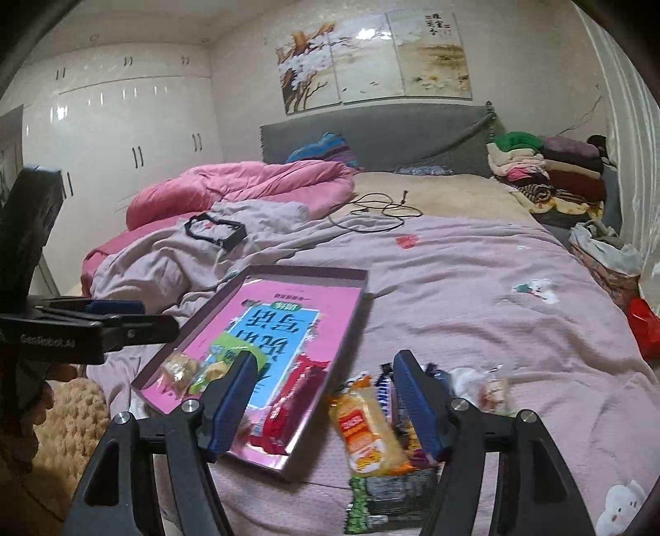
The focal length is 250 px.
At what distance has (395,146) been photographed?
1767 millimetres

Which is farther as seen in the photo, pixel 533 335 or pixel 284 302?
pixel 284 302

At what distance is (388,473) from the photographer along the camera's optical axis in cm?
14.4

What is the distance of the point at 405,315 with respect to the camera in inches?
12.60

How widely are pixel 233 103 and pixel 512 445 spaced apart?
3.277 meters

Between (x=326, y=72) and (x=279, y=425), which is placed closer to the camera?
(x=279, y=425)

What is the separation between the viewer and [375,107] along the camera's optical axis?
170.7 cm

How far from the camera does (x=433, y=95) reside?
1.556 meters

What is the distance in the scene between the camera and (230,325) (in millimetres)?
349

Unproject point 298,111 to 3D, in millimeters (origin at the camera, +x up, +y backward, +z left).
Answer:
(1760, -2070, 283)

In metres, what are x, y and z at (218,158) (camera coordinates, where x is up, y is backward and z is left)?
(1.565, -2.558, 1.315)

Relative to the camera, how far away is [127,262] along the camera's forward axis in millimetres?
391

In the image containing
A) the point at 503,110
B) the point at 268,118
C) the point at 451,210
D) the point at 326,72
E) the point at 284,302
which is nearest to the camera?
the point at 284,302

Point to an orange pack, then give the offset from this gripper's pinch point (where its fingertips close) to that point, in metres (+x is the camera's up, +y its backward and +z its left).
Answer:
[365,429], offset (-0.075, -0.048, -0.029)

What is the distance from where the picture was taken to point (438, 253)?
443mm

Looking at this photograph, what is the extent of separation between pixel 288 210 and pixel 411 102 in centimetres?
187.9

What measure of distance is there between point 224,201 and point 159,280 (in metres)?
0.552

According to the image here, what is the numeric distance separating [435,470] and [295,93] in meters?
2.795
